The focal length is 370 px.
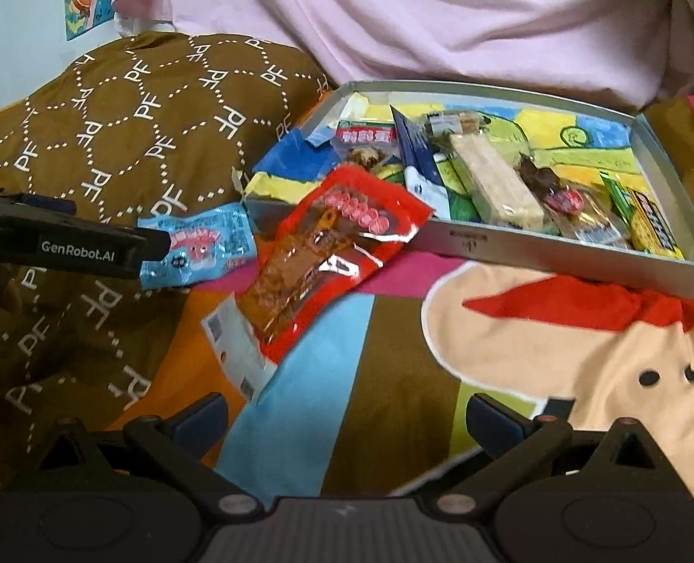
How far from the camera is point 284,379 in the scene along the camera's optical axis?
0.217 m

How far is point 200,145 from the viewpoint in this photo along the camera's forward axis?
0.299 meters

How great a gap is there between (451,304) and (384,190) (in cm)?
8.5

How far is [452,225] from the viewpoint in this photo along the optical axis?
0.714 ft

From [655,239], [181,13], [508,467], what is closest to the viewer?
[508,467]

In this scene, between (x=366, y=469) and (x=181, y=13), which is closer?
(x=366, y=469)

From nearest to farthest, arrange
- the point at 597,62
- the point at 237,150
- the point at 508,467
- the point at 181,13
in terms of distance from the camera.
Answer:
the point at 508,467 → the point at 237,150 → the point at 597,62 → the point at 181,13

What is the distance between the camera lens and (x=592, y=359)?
7.46 inches

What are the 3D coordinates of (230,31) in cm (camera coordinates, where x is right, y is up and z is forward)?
(-16.6, 36.3, 42.9)

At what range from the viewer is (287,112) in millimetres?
370

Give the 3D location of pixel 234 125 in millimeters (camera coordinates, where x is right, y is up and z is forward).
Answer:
(-105, 147, 316)

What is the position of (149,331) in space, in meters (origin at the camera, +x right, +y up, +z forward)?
(-0.140, -0.034, 0.235)

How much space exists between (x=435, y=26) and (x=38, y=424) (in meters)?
0.562

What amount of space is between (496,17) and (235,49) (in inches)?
12.91

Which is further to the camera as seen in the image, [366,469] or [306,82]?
[306,82]

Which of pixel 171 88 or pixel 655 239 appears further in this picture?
pixel 171 88

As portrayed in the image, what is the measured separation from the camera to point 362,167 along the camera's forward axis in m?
0.302

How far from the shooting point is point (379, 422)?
196mm

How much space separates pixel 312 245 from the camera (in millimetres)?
229

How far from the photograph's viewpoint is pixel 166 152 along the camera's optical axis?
29.5 cm

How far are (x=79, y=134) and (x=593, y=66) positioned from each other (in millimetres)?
621

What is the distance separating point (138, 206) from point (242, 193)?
0.088 m

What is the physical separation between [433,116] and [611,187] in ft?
0.536
